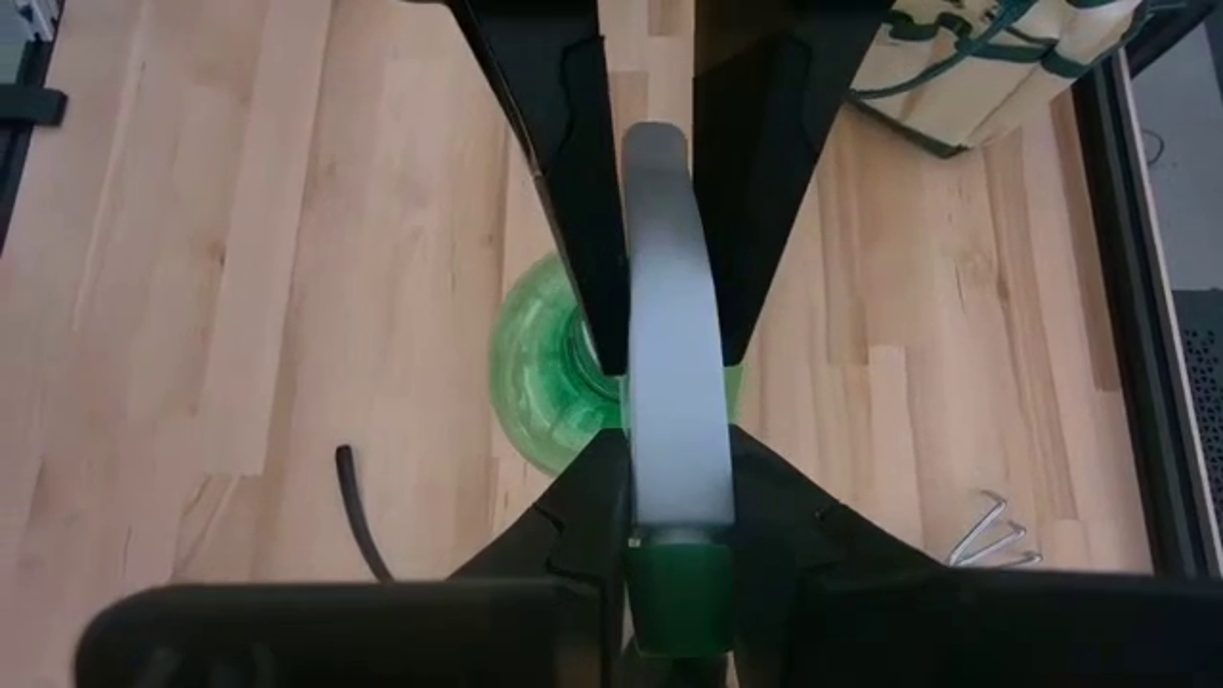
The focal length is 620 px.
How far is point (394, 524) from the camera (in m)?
0.364
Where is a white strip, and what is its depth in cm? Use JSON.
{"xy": [677, 398], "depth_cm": 8.8}
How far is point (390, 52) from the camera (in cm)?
43.6
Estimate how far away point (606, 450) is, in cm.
9.2
